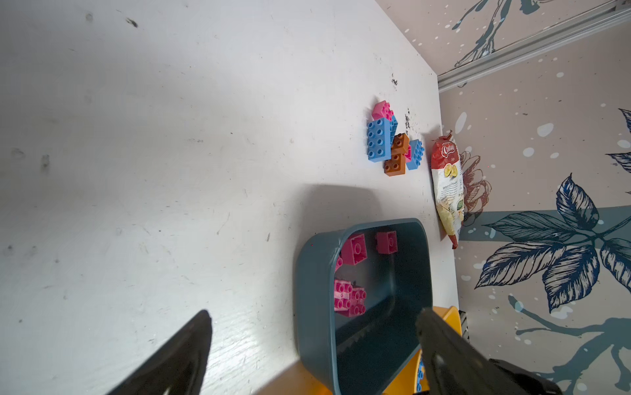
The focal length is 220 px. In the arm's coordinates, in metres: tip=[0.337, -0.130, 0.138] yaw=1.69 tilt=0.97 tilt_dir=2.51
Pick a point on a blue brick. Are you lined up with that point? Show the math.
Blue brick: pixel (380, 128)
Going straight down, the gripper lands at: (203, 281)
Gap right in the image ≈ 0.251 m
Gap up in the image ≈ 0.199 m
Image right, in the arm's axes = (cos(yaw), sin(yaw)) = (cos(1.69), sin(1.69)) = (-0.119, 0.993)
Image up, in the arm's axes = (-sin(yaw), cos(yaw)) = (-0.993, -0.119)
Move = gap right × image right + gap up × image up = 0.251 × (-0.119, 0.993) + 0.199 × (-0.993, -0.119) = (-0.227, 0.226) m
Target = tip + move = (0.337, -0.130) + (-0.227, 0.226) = (0.110, 0.096) m
Length of the move = √((-0.227)² + 0.226²) = 0.320 m
Lined up (within 0.02 m)? 0.320 ≥ 0.02, so no
